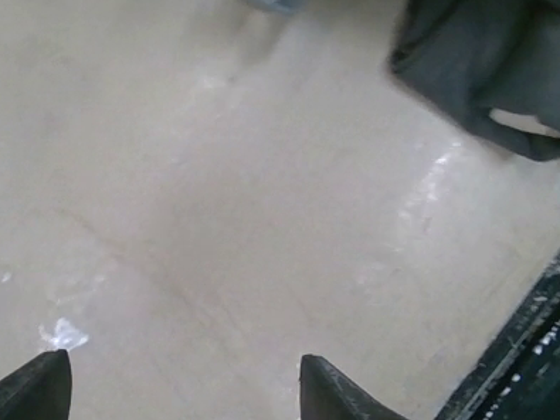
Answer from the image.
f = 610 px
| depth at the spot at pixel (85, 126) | 11.4 inches. |
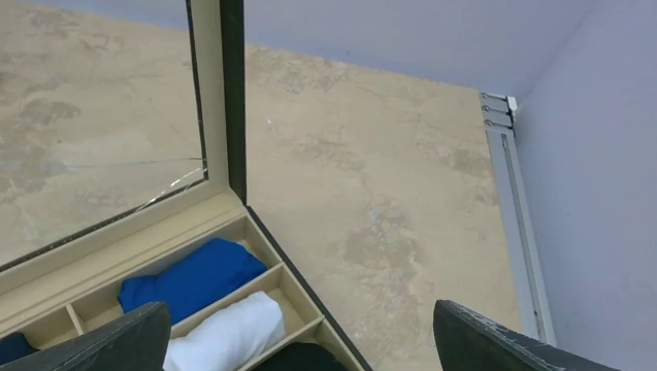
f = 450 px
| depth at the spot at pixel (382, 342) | 16.1 inches. |
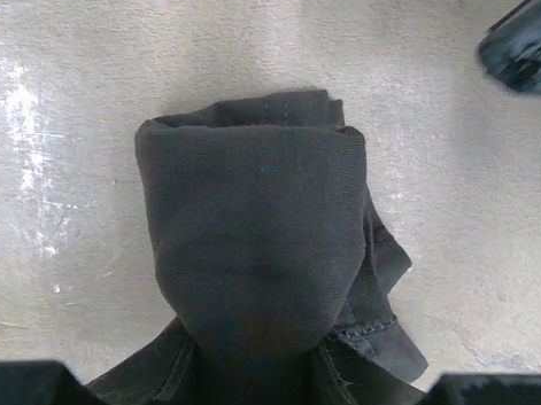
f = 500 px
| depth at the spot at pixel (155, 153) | 4.3 inches. |
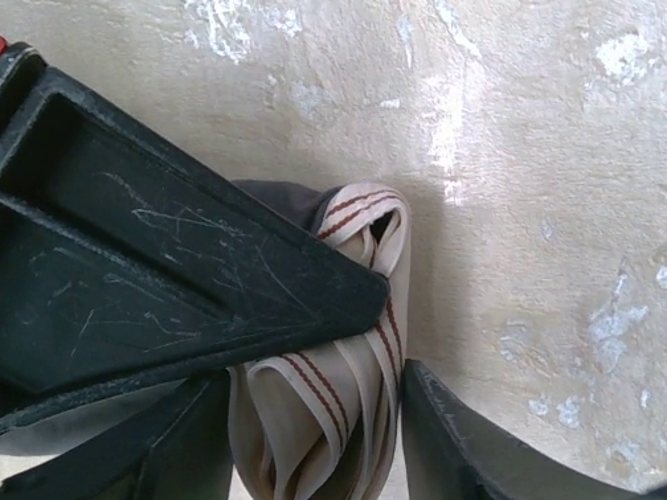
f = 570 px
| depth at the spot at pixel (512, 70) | 5.7 inches. |
